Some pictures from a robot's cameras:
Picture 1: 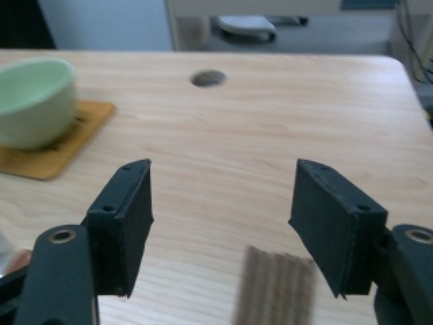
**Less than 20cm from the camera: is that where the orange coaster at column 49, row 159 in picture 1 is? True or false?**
False

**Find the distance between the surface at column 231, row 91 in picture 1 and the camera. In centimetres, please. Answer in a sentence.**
Its depth is about 38.3cm.

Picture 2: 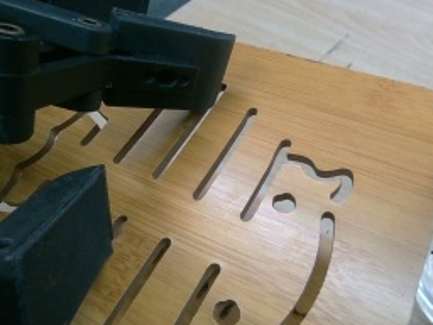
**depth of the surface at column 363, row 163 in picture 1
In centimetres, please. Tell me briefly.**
Depth: 27.5cm.

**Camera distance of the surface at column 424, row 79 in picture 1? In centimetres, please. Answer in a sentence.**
That's 140.3cm.

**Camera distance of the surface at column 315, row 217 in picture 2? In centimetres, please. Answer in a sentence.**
I'd estimate 8.5cm.

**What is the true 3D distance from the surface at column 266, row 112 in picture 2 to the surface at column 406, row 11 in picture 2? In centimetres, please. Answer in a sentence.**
They're about 27.1cm apart.

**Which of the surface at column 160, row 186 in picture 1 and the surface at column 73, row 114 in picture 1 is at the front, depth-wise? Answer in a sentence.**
It looks like the surface at column 160, row 186 in picture 1 is nearer.

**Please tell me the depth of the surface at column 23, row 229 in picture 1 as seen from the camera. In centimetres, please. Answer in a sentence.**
It's about 24.2cm away.

